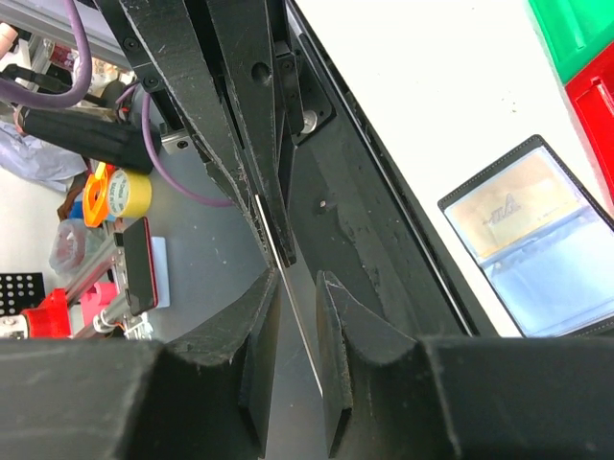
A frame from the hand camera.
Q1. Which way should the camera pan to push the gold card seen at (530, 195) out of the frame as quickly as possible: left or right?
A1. Left

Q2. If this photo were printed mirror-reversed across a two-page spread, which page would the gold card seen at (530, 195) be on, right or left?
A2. Left

